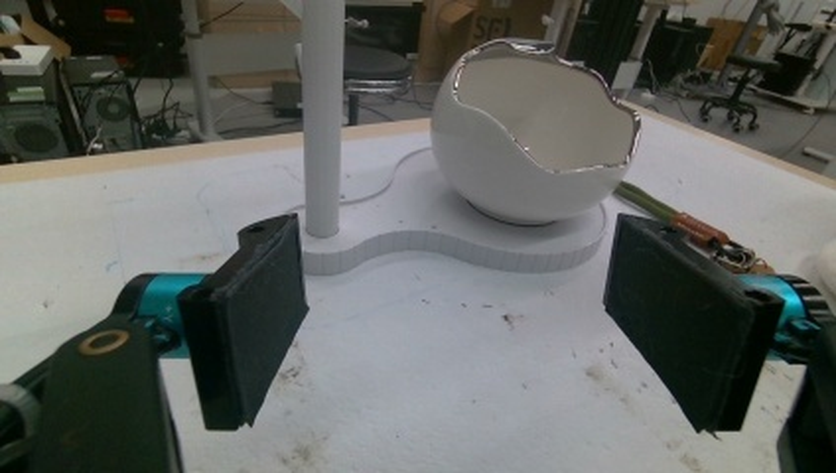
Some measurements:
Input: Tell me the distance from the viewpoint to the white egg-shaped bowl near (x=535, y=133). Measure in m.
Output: ~0.344 metres.
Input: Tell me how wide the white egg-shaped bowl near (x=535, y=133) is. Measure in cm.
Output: ~12.3 centimetres.
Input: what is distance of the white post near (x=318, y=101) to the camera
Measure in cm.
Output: ~21.9 centimetres.
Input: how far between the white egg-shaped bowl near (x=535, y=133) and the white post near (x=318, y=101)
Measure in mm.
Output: ~192 millimetres.
